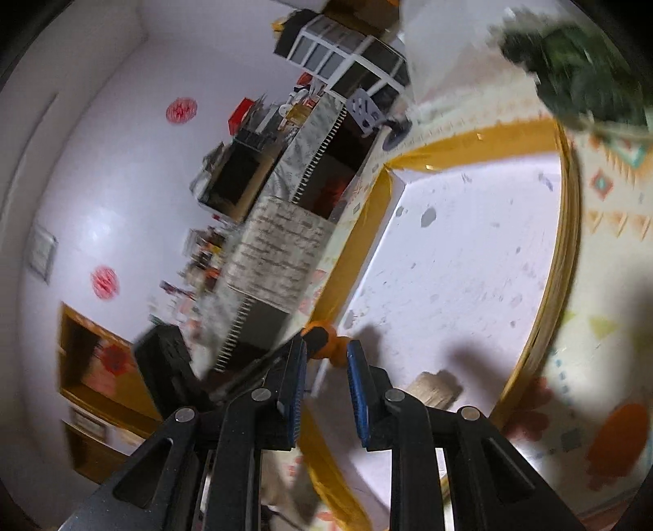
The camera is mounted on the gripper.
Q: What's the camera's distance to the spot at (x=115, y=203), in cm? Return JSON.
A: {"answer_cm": 131.6}
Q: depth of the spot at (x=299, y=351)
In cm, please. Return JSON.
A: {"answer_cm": 10.7}
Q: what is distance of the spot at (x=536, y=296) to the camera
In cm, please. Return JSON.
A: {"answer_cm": 10.7}
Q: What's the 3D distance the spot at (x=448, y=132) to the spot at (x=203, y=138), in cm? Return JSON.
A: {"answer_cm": 182.1}
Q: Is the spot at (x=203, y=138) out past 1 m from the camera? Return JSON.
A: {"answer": true}
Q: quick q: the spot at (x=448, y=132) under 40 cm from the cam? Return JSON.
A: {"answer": true}
